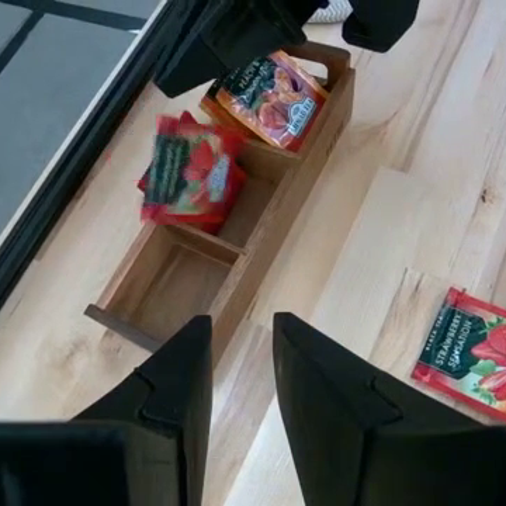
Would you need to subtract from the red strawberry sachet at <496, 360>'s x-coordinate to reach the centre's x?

yes

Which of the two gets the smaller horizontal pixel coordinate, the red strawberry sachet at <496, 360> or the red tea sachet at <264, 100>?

the red tea sachet

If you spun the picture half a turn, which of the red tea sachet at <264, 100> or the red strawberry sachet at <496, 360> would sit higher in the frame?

the red strawberry sachet

